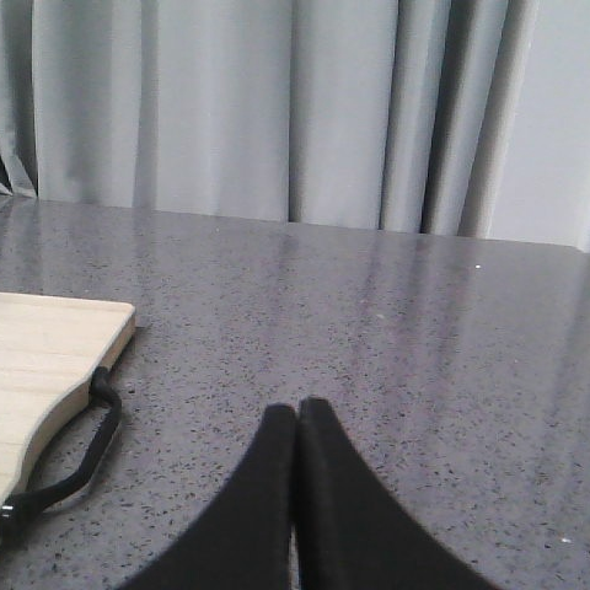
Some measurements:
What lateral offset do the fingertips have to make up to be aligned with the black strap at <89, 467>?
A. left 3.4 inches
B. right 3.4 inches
A

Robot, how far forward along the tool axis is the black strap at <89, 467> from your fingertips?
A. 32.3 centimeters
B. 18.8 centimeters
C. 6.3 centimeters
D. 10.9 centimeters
D

